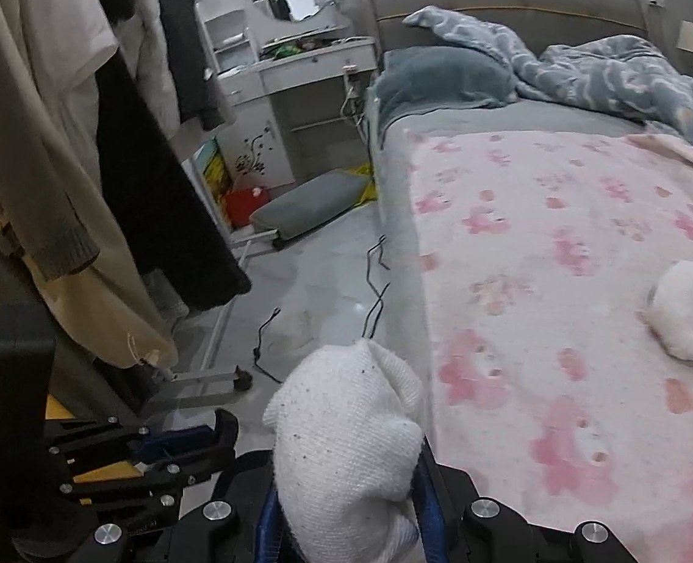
Question: For this image, determine the depth of pixel (137, 555). In inches, please. A rough figure will do. Leave out the unit.
Answer: 2

Question: Which is the far one, pixel (514, 193) or pixel (174, 351)?
Answer: pixel (174, 351)

Question: I need to know which is nearer the camera, pixel (530, 49) or pixel (567, 282).
Answer: pixel (567, 282)

Question: What's the camera depth reading for pixel (185, 83)? In inches, please. A rough figure will do. Leave out the unit.
Answer: 35

Question: Can you tell how far pixel (595, 234) is from the camera? In inches, please. A rough figure will do. Leave out the unit.
Answer: 13

Question: Find the real distance, not the image one, between pixel (595, 234) and pixel (567, 282). In inches, please. A rough figure will do. Leave out the unit.
Answer: 4

